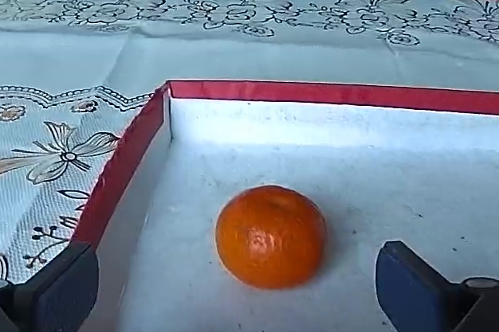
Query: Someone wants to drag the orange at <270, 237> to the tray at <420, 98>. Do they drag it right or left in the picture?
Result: right
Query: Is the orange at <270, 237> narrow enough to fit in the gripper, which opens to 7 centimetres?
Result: yes
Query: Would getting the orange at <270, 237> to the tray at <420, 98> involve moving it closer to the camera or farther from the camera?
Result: farther
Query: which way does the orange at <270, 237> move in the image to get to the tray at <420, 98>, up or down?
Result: up
